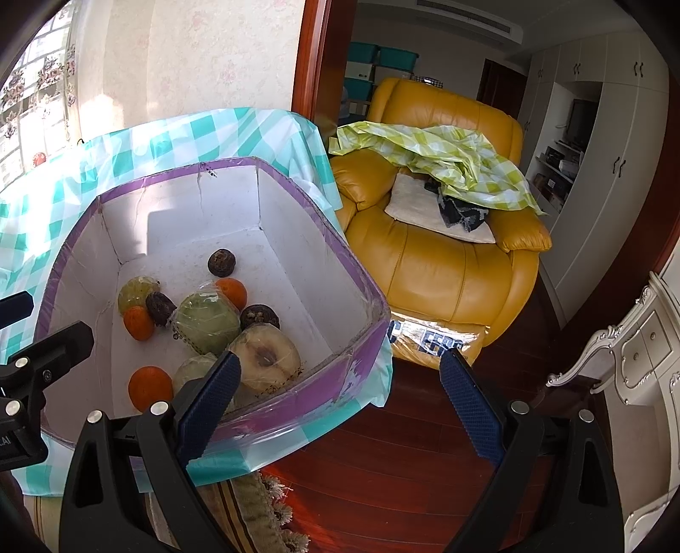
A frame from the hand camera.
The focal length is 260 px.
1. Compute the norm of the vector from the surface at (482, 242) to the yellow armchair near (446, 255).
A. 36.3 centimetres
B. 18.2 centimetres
B
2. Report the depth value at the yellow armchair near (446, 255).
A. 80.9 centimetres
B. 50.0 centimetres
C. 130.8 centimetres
A
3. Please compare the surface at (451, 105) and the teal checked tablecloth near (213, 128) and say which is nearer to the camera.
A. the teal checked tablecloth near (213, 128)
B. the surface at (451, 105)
A
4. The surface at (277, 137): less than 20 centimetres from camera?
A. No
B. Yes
A
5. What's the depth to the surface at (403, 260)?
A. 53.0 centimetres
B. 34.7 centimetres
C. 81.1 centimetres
C
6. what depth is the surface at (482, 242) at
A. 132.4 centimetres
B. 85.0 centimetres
B
